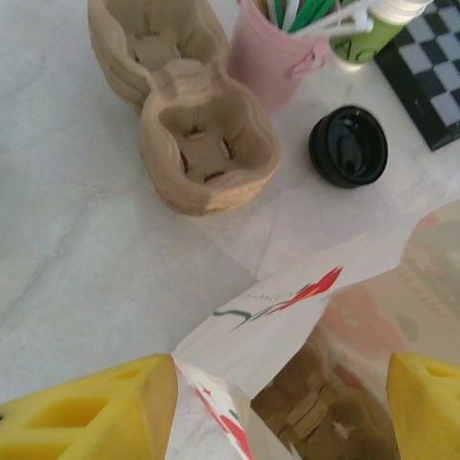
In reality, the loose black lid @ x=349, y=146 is 9.4 centimeters wide.
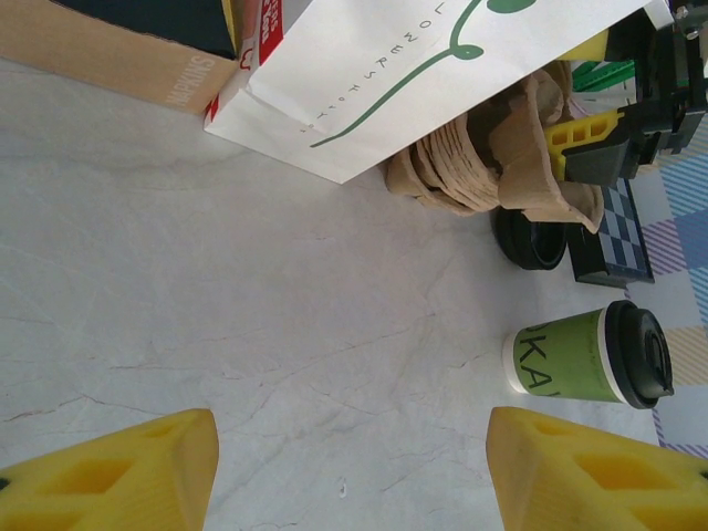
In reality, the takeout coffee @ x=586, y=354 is 7.3 centimeters wide.
